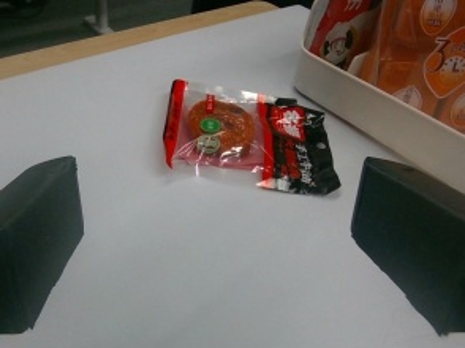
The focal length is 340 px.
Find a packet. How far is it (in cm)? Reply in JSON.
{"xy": [236, 130], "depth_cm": 29.7}
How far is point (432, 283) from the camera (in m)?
0.07
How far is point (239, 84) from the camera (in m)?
0.39
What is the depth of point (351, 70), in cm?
32.8
